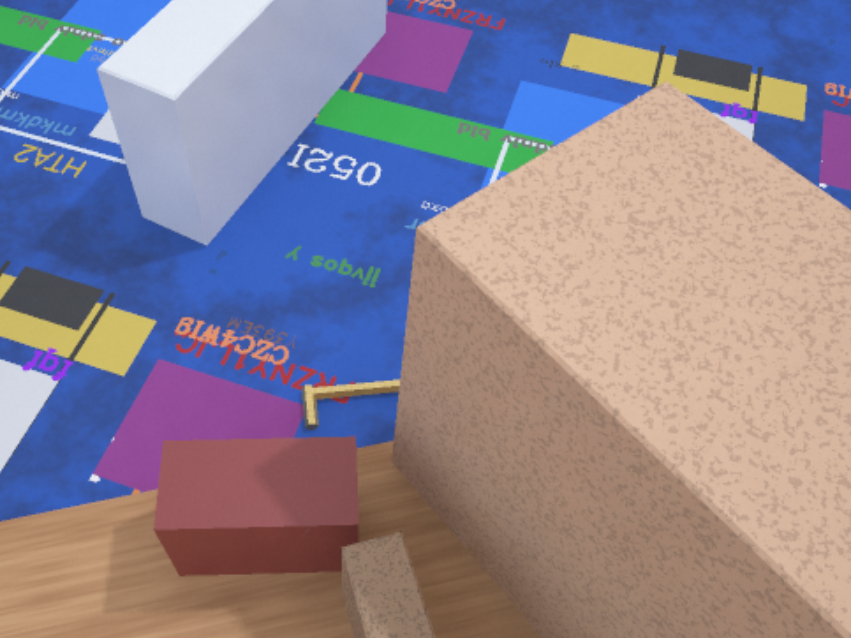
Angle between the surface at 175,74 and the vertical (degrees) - 90°
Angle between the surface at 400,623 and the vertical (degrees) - 90°
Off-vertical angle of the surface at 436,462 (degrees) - 0°
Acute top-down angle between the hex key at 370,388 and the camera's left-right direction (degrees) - 9°
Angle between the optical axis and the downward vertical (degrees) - 36°
